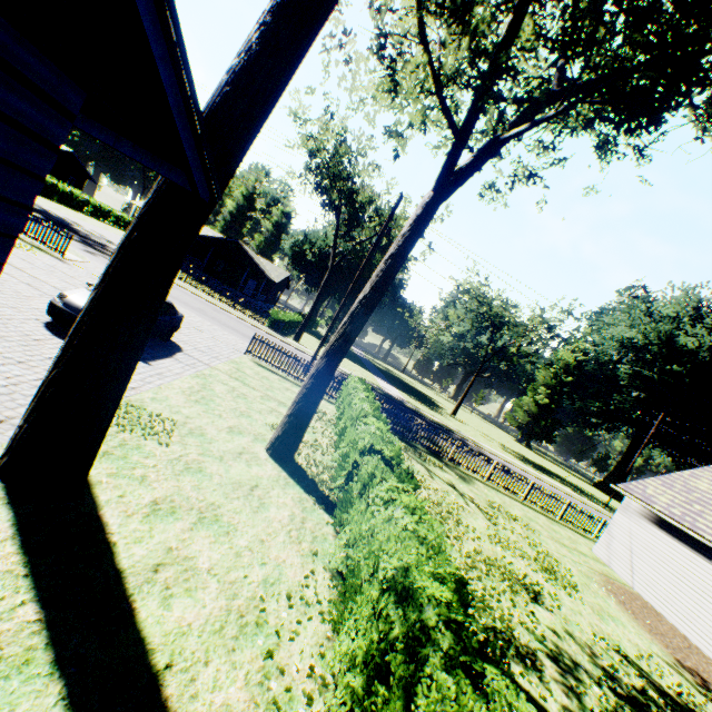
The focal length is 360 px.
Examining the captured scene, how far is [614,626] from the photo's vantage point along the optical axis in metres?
10.4

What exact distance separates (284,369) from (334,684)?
15723mm

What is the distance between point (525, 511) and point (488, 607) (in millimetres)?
12404

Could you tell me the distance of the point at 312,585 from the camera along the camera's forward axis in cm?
572

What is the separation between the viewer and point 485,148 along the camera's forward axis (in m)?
9.16

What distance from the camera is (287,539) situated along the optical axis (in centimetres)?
649

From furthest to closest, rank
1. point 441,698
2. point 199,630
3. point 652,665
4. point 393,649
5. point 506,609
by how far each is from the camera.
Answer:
1. point 652,665
2. point 506,609
3. point 199,630
4. point 393,649
5. point 441,698

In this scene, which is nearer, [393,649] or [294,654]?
[393,649]

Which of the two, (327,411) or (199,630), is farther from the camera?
(327,411)

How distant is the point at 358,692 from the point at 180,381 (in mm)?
9432

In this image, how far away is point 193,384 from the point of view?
11125mm

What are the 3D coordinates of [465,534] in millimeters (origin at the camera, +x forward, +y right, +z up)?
(11148, 3432, -5592)

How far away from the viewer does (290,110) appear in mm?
31312

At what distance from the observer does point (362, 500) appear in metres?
6.68

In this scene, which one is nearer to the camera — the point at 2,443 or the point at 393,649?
the point at 393,649

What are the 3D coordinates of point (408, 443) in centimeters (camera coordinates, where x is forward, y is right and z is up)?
(1917, 285, -470)

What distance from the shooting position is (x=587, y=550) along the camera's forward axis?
1752cm

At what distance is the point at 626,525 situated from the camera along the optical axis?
16766 mm

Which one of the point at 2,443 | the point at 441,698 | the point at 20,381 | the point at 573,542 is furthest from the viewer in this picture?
the point at 573,542

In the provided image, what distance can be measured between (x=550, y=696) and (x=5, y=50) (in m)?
10.2

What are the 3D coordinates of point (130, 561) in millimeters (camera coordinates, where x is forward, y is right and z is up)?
(4500, -2848, -2595)

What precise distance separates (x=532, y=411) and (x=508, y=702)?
250 feet

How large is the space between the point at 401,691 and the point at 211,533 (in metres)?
3.78
